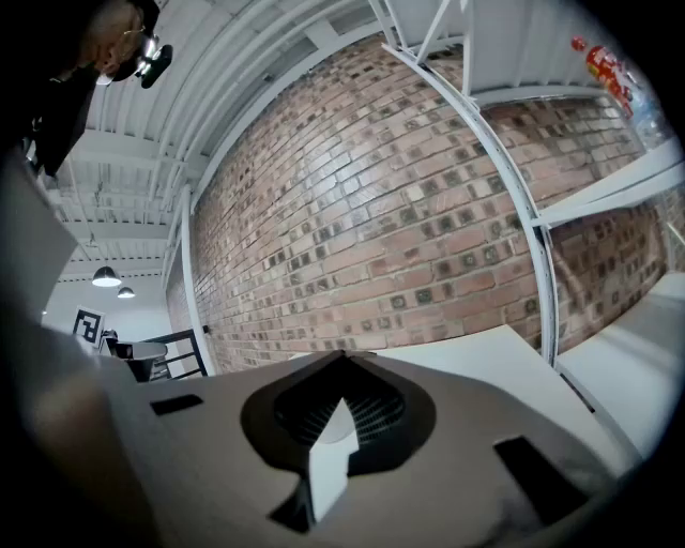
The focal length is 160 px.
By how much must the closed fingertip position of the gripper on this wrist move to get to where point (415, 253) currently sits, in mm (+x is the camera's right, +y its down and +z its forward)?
(221, -105, 347)

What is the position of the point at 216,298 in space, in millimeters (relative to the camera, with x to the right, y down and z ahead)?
(-1066, 230, 1146)

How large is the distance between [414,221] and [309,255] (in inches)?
15.94

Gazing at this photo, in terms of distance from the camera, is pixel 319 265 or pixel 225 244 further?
pixel 225 244

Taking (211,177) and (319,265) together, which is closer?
(319,265)

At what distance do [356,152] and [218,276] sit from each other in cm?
127.8

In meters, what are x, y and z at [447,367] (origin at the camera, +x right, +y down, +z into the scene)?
(0.237, 0.220, 0.296)

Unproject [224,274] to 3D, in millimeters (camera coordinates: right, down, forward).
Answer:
(-881, 28, 1037)

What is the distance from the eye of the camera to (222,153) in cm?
106.7

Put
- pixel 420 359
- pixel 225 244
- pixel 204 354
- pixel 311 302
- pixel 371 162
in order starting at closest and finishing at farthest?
pixel 420 359, pixel 371 162, pixel 311 302, pixel 225 244, pixel 204 354

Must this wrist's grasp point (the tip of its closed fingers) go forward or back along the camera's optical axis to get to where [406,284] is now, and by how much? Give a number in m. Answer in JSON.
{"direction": "forward", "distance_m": 0.365}

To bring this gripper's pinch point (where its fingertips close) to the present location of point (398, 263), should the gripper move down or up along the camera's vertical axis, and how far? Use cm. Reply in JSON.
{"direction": "up", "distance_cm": 7.4}

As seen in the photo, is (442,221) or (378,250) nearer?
(442,221)

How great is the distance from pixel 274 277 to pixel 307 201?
0.389 metres

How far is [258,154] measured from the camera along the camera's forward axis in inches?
31.76

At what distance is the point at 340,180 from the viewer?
557mm

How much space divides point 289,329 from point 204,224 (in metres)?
1.423

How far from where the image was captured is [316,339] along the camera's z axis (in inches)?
25.42

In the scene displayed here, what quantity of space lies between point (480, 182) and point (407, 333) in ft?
1.665

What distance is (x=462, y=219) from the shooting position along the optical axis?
0.384 metres

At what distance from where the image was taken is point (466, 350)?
0.325 metres

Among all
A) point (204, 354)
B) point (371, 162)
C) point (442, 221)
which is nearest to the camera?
point (442, 221)

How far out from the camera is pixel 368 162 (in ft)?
1.645

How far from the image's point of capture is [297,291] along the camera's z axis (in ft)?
2.234

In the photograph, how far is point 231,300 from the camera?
0.997 m

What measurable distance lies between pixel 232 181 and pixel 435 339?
1.491m

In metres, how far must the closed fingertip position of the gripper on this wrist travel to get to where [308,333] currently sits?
0.616
